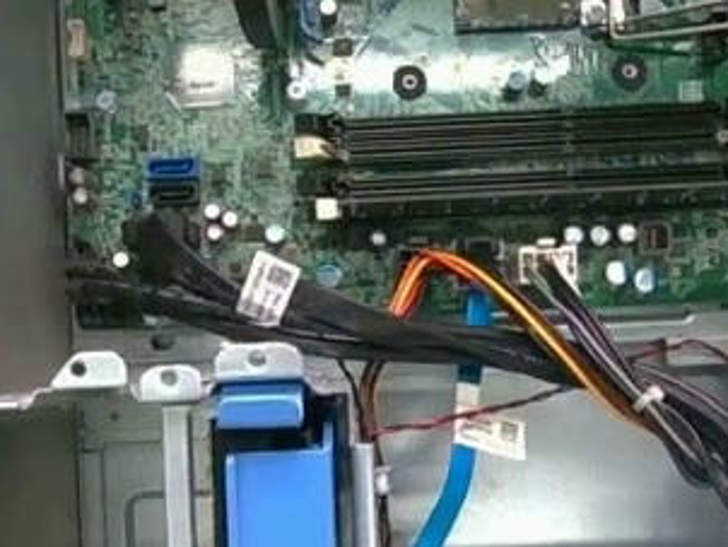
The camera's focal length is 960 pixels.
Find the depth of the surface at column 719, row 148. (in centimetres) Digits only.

33.6

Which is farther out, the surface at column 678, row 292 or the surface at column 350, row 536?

surface at column 678, row 292

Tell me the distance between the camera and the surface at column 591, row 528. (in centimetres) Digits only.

34.7

